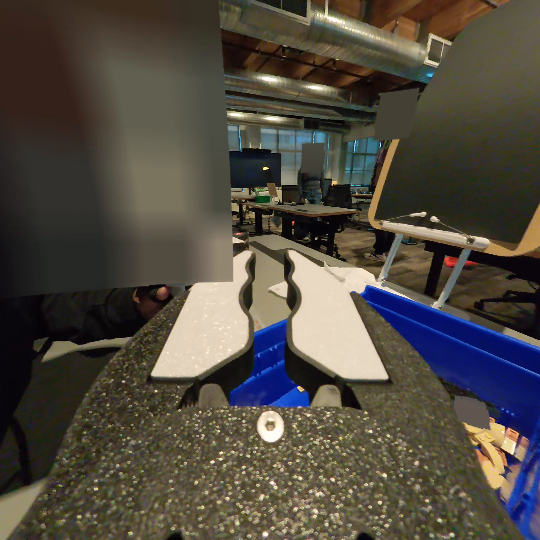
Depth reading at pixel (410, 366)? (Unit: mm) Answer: That's 67 millimeters.
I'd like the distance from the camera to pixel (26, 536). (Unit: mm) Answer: The camera is 38 millimeters from pixel (26, 536).
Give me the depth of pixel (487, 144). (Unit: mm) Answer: Looks like 379 millimeters.
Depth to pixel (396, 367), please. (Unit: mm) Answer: About 66 millimeters.
